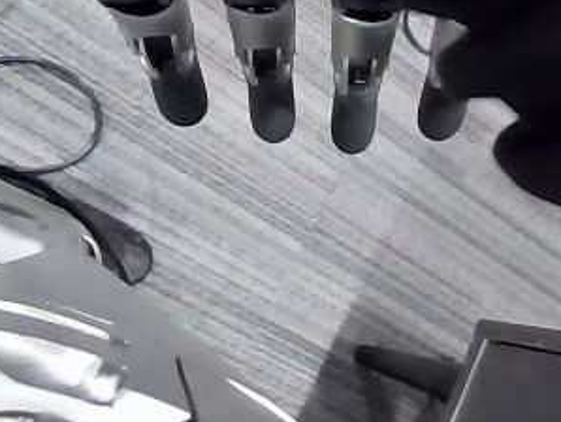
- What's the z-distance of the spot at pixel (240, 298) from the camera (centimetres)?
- 63.0 cm
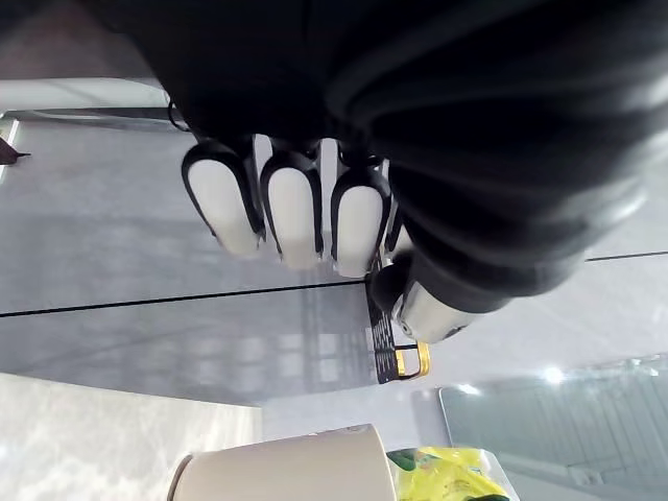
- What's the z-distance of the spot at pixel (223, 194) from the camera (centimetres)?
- 9.5 cm
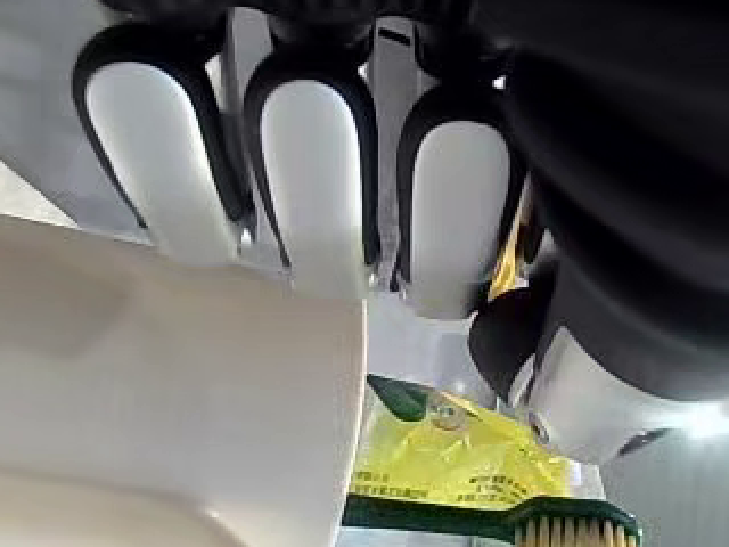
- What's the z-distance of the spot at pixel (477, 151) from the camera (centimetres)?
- 8.8 cm
